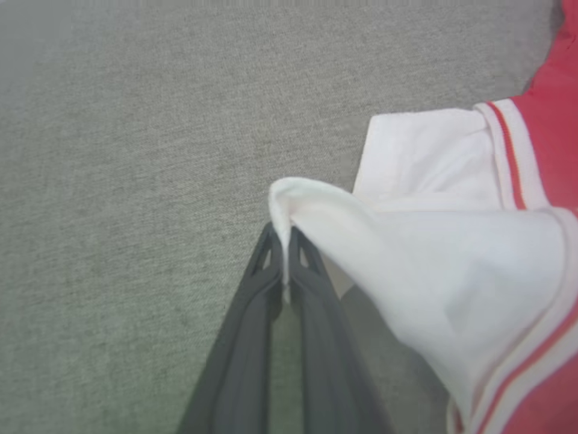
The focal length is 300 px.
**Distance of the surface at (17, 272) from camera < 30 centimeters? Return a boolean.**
true

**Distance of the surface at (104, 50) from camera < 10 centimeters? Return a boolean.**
false

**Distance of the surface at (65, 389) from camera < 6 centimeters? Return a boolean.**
false

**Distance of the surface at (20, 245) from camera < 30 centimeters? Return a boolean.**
true

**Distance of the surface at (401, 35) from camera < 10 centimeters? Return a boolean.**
false

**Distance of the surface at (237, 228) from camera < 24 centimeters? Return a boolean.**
true

